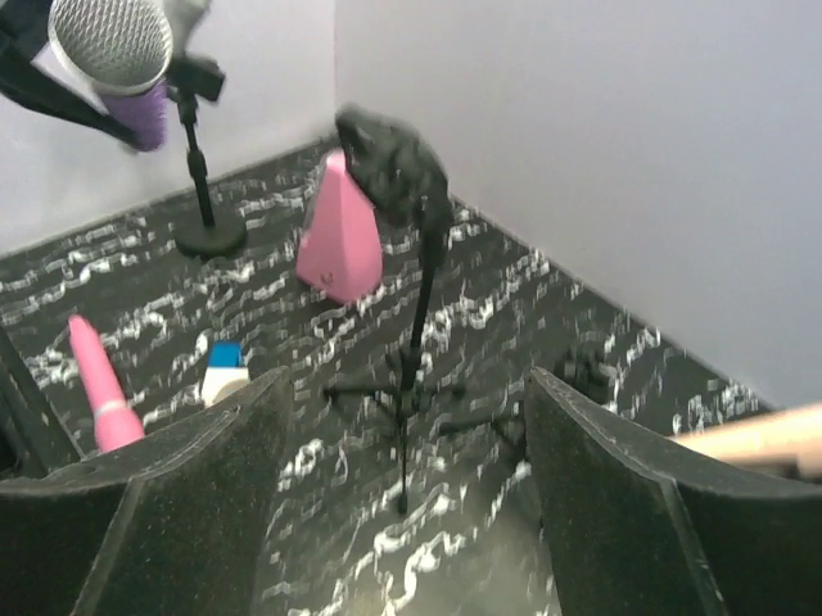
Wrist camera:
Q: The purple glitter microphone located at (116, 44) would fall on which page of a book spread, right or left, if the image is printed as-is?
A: Left
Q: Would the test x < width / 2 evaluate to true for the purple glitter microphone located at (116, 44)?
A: Yes
